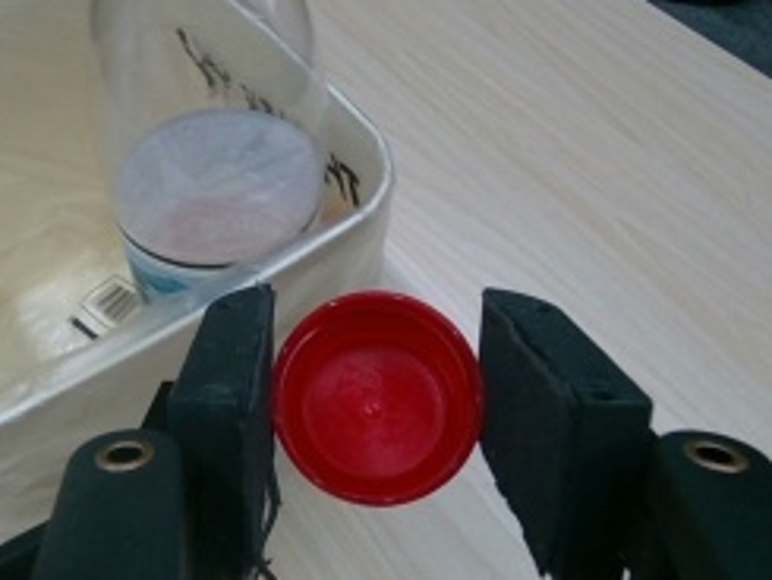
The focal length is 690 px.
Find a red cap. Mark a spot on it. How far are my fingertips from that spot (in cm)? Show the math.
Where the fingertips would meet: at (371, 335), depth ≈ 11.2 cm
Red cap: at (376, 395), depth ≈ 9.5 cm
Forward = object depth − fingertip depth = 9.5 − 11.2 = -1.7 cm
Right of the fingertips ≈ -0.1 cm
Down from the fingertips ≈ 0.7 cm
Straight-line distance = √(forward² + right² + down²) = √((-1.7)² + (-0.1)² + 0.7²) = 1.8 cm
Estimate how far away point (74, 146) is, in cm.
29.0
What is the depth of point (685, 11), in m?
1.55
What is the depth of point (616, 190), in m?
0.38
